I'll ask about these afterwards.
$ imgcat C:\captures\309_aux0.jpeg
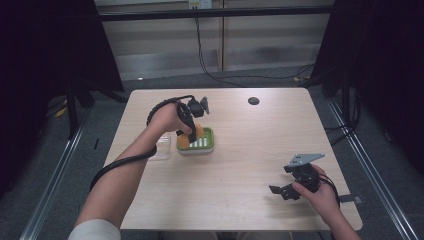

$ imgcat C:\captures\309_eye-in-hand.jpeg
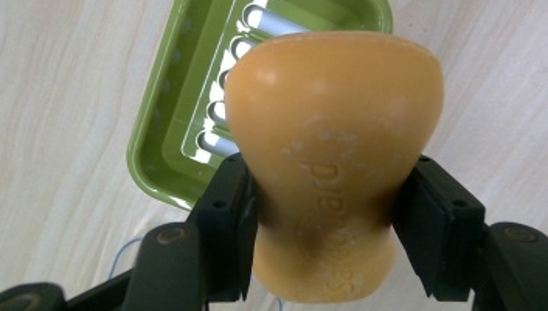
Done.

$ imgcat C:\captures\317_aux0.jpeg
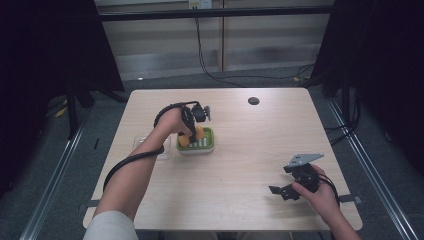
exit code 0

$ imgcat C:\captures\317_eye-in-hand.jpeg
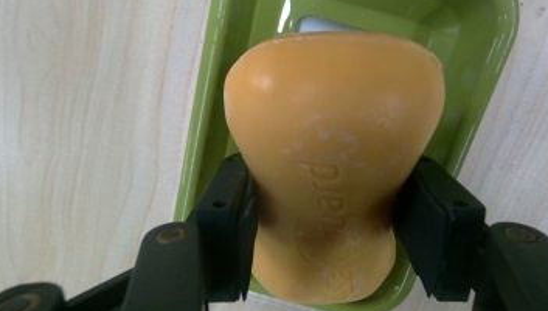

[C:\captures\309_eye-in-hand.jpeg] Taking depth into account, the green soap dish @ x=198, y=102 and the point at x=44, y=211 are 4.7 in apart.
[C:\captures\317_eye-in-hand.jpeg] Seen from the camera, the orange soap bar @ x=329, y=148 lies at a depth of 2.8 in.
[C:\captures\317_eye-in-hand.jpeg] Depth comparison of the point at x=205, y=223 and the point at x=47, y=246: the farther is the point at x=47, y=246.
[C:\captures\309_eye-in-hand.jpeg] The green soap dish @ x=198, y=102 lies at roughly 7.0 in from the camera.
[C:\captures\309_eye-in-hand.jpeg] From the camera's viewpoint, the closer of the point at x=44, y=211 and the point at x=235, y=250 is the point at x=235, y=250.
